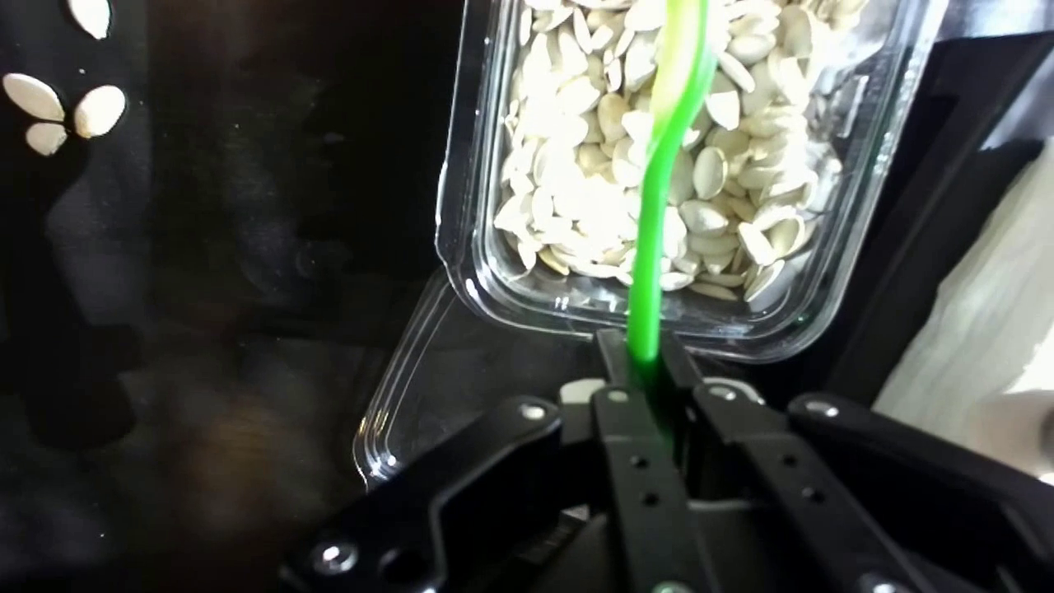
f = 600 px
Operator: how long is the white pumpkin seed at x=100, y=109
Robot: 0.024 metres.
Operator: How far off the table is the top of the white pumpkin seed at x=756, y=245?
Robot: 0.052 metres.
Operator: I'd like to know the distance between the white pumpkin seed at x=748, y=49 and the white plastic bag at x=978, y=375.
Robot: 0.153 metres.
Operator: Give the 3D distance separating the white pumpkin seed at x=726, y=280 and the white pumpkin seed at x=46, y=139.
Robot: 0.264 metres.
